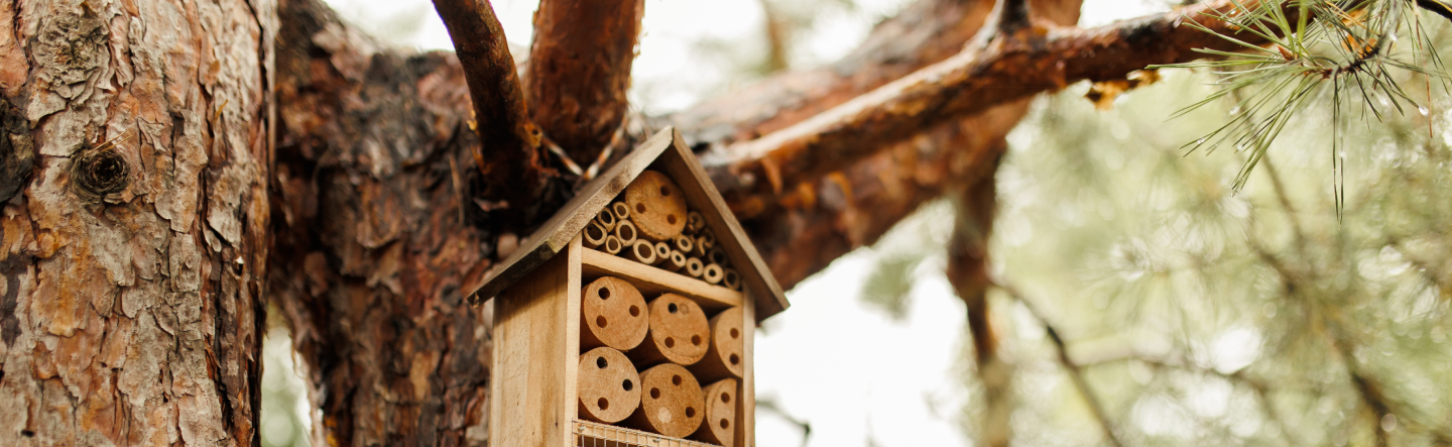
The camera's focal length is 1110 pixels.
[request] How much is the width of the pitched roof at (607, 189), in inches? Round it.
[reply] Just about 7 inches.
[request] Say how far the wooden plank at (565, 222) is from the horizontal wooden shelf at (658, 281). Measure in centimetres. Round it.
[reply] Roughly 8 centimetres in a straight line.
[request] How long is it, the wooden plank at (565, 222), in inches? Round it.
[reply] I make the wooden plank at (565, 222) about 6 inches.
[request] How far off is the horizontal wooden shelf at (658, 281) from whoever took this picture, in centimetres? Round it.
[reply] About 67 centimetres from the camera.
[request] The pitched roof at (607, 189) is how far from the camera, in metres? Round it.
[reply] The pitched roof at (607, 189) sits about 0.65 metres away.
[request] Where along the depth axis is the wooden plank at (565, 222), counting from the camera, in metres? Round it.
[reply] About 0.62 metres from the camera.
